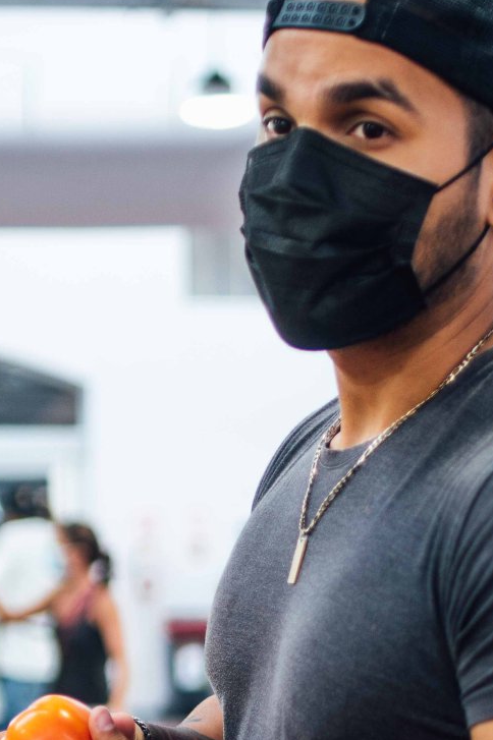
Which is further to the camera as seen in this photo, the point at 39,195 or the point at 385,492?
the point at 39,195

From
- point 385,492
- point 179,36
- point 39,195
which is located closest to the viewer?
point 385,492

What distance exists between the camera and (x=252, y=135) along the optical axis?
7871mm

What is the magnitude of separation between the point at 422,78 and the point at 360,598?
0.43 m

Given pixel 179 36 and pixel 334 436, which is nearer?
pixel 334 436

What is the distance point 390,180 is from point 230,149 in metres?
6.55

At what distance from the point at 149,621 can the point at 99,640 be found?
6.08 metres

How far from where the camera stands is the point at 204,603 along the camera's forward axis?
12.3 meters

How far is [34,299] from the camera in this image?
496 inches

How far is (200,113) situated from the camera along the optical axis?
777 cm

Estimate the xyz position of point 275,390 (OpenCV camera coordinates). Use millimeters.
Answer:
(240, 175, 12948)

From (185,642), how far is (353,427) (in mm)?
10937

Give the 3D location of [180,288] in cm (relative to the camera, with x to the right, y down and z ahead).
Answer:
(-54, -65, 1287)

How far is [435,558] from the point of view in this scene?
1.16 m

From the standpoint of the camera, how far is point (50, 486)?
1295cm

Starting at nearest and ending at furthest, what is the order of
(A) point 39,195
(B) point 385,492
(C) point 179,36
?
(B) point 385,492, (A) point 39,195, (C) point 179,36

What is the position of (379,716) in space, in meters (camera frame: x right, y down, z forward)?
(0.10, 0.26, 1.16)

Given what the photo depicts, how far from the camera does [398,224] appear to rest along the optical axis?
1.33m

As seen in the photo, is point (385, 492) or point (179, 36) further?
point (179, 36)

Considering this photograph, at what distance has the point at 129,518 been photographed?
499 inches

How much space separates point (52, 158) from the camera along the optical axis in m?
7.82

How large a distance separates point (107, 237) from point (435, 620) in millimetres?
11782

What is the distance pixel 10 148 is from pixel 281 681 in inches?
265
